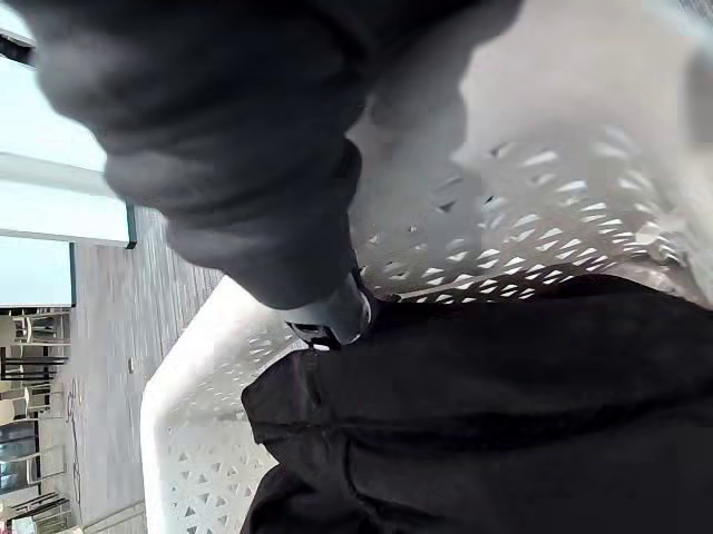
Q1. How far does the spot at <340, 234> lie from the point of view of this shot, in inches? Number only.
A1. 2.5

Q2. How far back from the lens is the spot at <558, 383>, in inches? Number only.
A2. 4.0

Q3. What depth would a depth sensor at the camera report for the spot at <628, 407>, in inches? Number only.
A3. 3.8

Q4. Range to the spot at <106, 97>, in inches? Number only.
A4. 1.5

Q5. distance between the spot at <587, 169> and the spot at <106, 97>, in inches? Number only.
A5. 3.8

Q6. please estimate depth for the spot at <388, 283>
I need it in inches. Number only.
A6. 4.7

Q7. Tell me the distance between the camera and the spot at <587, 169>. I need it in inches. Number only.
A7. 3.3

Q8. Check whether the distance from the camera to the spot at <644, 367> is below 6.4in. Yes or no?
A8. yes

